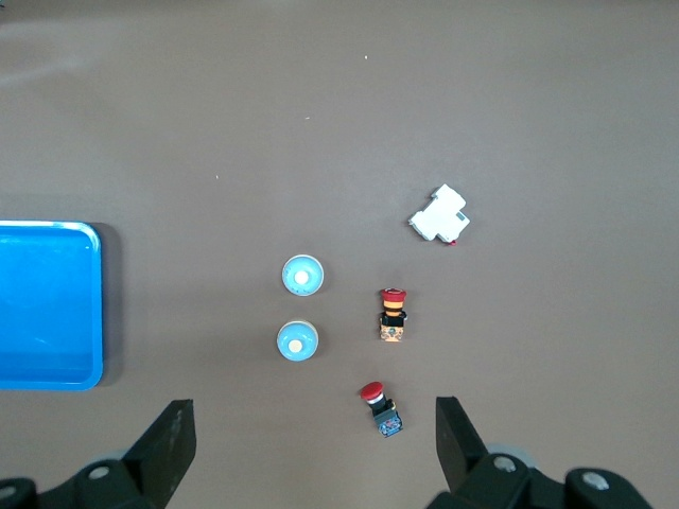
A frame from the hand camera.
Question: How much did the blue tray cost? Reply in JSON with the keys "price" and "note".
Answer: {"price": null, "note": "The photo can't show what the tray cost."}

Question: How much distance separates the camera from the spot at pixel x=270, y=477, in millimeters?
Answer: 664 millimetres

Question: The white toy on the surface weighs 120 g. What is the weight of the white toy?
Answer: 120 g.

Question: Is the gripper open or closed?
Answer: It is open.

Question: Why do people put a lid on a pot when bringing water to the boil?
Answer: A lid keeps heat in, so the water boils sooner.

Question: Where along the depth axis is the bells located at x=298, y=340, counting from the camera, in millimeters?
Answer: 615 millimetres

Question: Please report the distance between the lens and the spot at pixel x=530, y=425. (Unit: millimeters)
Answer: 648 millimetres

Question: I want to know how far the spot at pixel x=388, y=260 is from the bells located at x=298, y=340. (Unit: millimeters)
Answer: 185 millimetres

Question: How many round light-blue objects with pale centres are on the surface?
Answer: Two.

